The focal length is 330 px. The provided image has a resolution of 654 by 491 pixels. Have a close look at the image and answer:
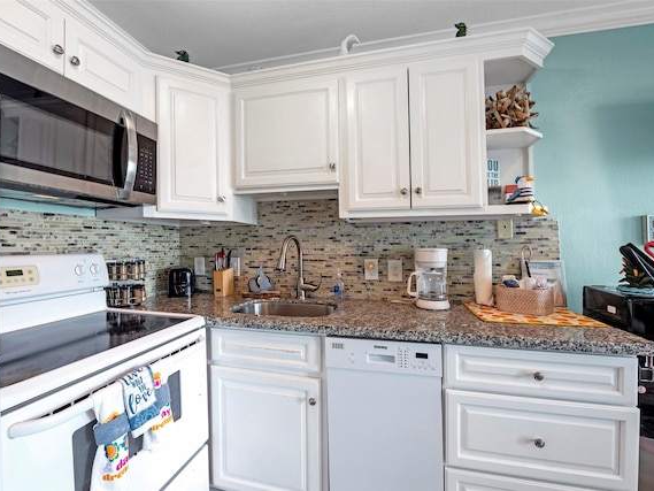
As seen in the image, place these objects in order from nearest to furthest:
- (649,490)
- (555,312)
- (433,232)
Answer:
1. (649,490)
2. (555,312)
3. (433,232)

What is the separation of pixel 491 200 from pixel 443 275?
507 millimetres

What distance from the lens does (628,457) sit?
1.07m

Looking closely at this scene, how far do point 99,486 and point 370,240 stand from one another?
1503mm

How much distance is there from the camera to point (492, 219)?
174 cm

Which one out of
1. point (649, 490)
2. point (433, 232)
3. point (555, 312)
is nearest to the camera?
point (649, 490)

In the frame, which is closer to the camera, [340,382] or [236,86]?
[340,382]

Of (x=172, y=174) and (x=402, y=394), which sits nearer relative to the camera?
(x=402, y=394)

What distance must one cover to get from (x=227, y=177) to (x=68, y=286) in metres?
0.88

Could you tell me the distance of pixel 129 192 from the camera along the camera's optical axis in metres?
1.39

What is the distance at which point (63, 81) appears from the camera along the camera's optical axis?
114 centimetres

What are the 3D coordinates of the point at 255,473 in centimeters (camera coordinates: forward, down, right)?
(140, 96, -30)

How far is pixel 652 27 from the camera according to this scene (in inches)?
64.2

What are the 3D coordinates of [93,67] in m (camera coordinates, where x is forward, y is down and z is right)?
(1.31, -0.71, -0.94)

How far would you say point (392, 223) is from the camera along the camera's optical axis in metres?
1.88

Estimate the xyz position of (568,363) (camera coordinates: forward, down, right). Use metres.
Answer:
(1.12, 0.39, 0.79)

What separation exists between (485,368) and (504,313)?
1.26 ft

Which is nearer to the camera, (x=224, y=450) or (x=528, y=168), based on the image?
(x=224, y=450)

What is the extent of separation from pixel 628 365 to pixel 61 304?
2114mm

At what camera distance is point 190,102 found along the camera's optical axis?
169cm

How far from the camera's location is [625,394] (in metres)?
1.08

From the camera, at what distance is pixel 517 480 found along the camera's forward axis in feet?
3.80

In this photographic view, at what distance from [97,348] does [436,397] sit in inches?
45.4
